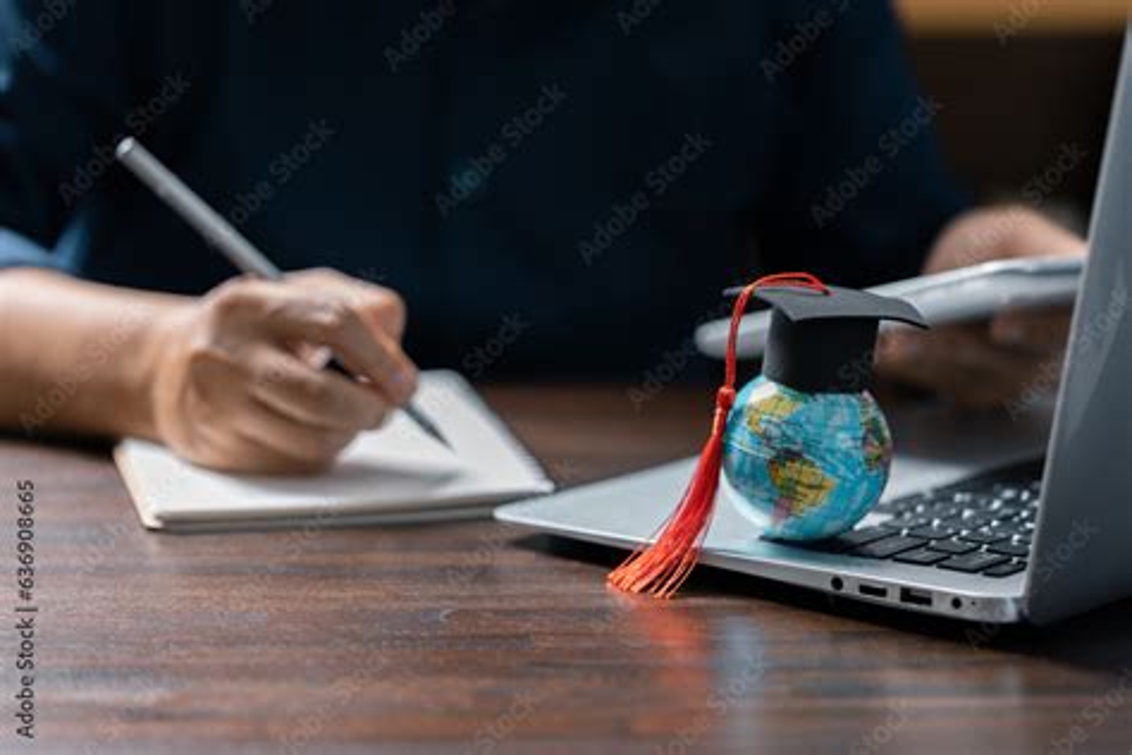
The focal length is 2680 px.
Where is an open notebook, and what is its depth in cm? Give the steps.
Location: (359, 474)
Endpoints: (134, 502), (526, 455)
Apparent size = √((526 - 134)² + (502 - 455)²) = 395 px
Real size ≈ 17.3 cm
Depth = focal length × real size / apparent size = 2680 × 17.3 / 395 = 117.4 cm
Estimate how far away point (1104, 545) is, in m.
0.968
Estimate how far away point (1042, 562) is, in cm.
94.0
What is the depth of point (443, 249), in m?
1.579
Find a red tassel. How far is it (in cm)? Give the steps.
Location: (705, 479)
Endpoints: (648, 593), (784, 273)
Apparent size = √((784 - 648)² + (593 - 273)²) = 348 px
Real size ≈ 13.3 cm
Depth = focal length × real size / apparent size = 2680 × 13.3 / 348 = 102.4 cm
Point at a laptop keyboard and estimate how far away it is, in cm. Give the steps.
Location: (956, 526)
Endpoints: (813, 548), (1035, 512)
Apparent size = √((1035 - 813)² + (548 - 512)²) = 225 px
Real size ≈ 8.8 cm
Depth = focal length × real size / apparent size = 2680 × 8.8 / 225 = 104.8 cm
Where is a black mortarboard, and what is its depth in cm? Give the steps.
Location: (827, 335)
Endpoints: (767, 350), (923, 316)
Apparent size = √((923 - 767)² + (350 - 316)²) = 160 px
Real size ≈ 5.9 cm
Depth = focal length × real size / apparent size = 2680 × 5.9 / 160 = 98.8 cm
